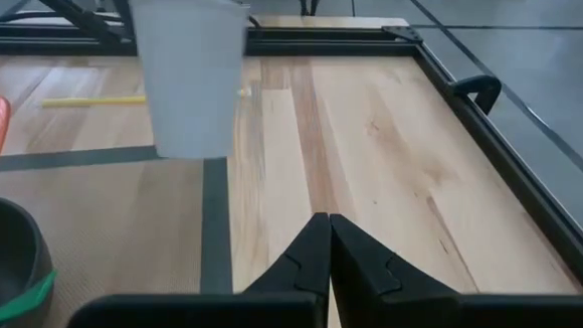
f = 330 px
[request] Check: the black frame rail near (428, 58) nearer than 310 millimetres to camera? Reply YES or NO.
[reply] NO
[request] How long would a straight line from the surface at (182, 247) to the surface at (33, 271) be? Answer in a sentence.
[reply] The 3D distance between the surface at (182, 247) and the surface at (33, 271) comes to 111 millimetres.
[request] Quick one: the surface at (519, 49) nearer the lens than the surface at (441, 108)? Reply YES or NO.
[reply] NO
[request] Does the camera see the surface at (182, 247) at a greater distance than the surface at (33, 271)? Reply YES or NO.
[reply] YES
